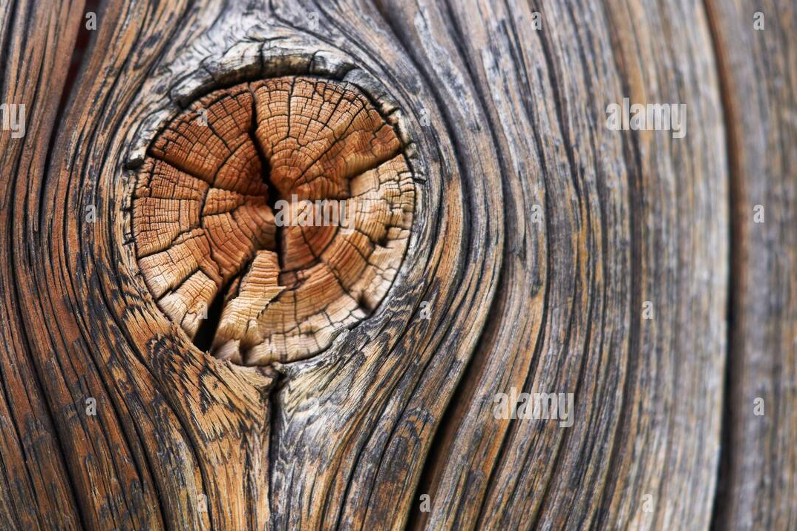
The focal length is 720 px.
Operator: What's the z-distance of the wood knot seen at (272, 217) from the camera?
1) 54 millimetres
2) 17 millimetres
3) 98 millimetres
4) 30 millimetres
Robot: 3
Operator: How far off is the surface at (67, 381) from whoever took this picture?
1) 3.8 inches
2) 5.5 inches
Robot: 1
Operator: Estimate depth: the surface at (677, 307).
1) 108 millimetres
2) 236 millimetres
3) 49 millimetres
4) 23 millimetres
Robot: 1
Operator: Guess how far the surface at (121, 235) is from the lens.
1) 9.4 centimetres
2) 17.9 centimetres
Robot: 1
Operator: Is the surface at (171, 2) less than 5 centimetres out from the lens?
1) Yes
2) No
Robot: 2
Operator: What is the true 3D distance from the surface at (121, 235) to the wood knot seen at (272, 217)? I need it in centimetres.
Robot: 2.0 centimetres
